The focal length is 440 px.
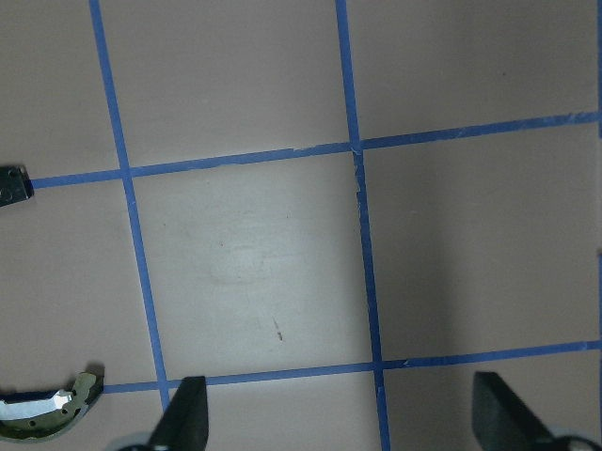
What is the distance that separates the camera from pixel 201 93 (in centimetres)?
43.6

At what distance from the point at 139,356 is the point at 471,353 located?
365 millimetres

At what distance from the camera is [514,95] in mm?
424

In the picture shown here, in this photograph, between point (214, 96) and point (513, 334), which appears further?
point (513, 334)

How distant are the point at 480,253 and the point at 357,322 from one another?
0.15 metres

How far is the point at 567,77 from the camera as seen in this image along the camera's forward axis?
1.376 ft

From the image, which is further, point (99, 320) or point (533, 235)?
point (99, 320)

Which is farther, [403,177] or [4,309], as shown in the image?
[4,309]

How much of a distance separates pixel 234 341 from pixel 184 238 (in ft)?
0.41

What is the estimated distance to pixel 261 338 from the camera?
47.7 centimetres

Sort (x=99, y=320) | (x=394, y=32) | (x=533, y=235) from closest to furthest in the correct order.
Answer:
(x=394, y=32) → (x=533, y=235) → (x=99, y=320)

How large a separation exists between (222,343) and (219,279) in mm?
73

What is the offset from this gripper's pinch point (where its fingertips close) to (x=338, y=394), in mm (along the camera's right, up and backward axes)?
(26, -128, -324)

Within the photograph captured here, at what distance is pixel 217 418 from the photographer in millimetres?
496

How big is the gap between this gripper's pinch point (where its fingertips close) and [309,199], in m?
0.30

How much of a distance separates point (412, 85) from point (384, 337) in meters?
0.26

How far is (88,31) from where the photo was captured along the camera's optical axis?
431 mm

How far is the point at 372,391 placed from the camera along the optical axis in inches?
18.98

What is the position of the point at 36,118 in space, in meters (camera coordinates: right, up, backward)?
(-0.275, 0.112, -0.447)

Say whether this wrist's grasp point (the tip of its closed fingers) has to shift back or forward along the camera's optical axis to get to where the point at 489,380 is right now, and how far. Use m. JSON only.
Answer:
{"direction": "back", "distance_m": 0.024}

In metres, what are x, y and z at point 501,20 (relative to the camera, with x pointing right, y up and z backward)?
(0.188, 0.197, -0.413)

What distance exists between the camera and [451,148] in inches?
17.14

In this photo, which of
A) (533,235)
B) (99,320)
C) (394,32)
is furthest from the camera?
(99,320)

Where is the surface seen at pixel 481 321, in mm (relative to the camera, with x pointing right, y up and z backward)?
(189, -101, -464)

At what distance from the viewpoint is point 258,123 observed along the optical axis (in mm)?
439

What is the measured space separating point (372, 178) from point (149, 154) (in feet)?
0.76

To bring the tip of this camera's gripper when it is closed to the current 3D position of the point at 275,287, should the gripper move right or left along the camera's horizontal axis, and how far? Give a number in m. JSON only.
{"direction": "left", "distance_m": 0.043}
